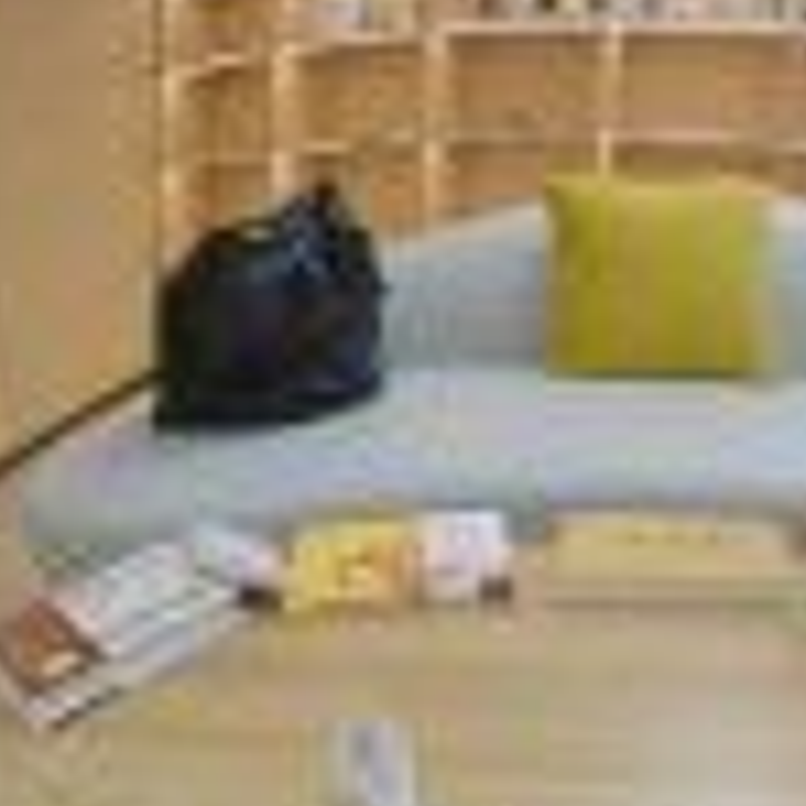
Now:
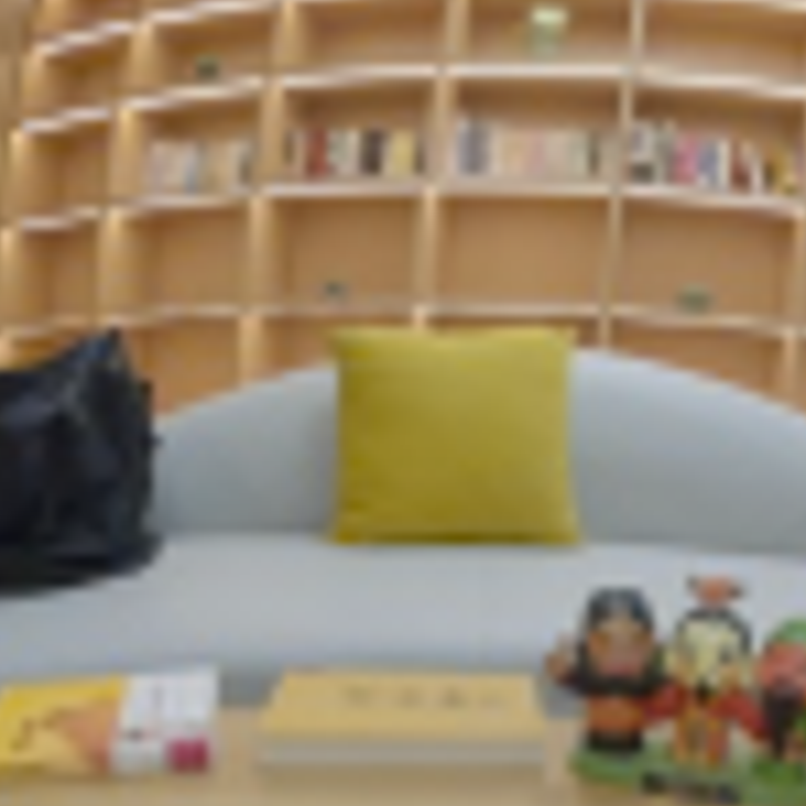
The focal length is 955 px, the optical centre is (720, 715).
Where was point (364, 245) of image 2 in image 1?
[545, 76]
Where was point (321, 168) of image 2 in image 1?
[496, 5]
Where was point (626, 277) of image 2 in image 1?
out of view
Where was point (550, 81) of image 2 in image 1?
out of view
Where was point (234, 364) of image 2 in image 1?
[419, 188]
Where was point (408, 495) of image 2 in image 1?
[622, 333]
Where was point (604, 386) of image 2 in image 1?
[802, 235]
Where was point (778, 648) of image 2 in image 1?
out of view
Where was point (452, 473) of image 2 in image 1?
[663, 314]
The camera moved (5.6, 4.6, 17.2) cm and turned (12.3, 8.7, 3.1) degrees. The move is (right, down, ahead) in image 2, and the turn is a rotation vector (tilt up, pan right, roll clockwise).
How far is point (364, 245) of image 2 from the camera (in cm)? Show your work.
Match in image 1: (545, 76)
Lens distortion: too large to triangulate
Depth by eye ≈ 257.4 cm
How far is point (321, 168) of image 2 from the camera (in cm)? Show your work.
Match in image 1: (496, 5)
Lens distortion: too large to triangulate
Depth by eye ≈ 241.5 cm
